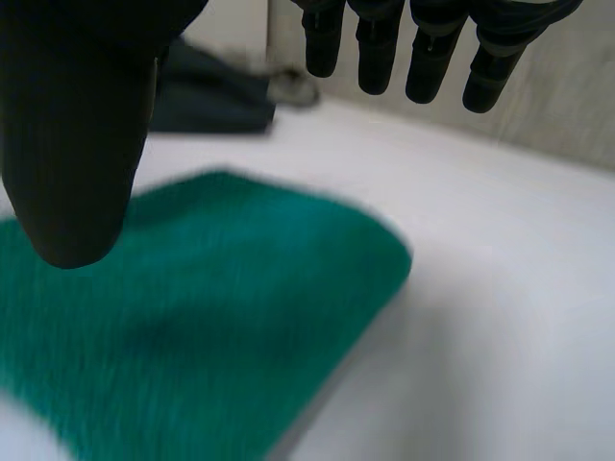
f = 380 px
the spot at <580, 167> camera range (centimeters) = 55.3
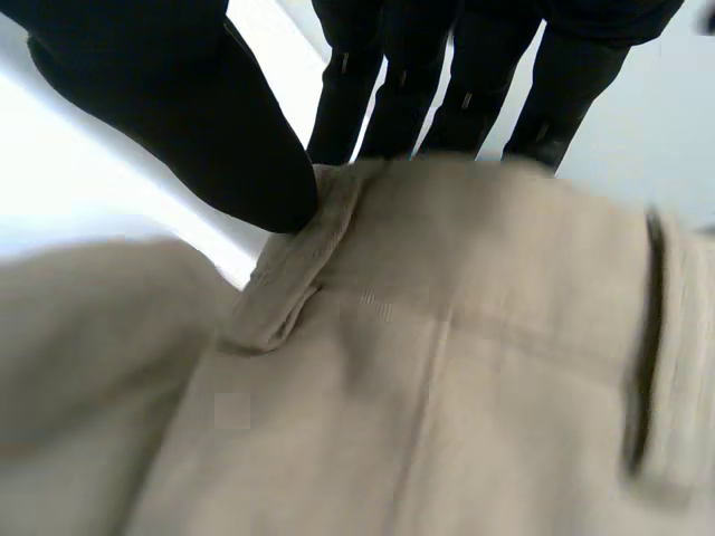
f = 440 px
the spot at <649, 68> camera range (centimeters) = 56.8
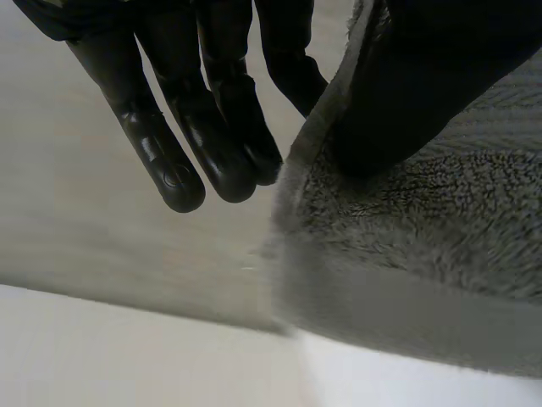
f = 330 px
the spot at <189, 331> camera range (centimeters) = 57.3
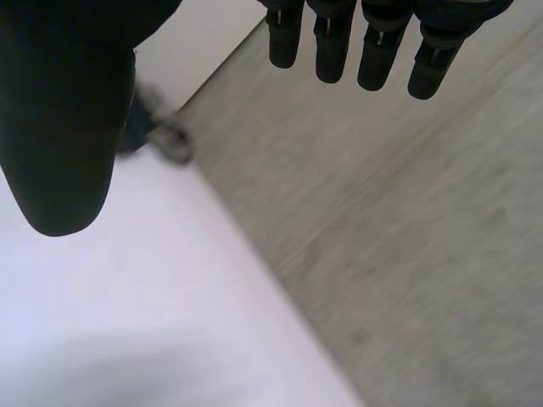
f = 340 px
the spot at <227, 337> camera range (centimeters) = 42.0
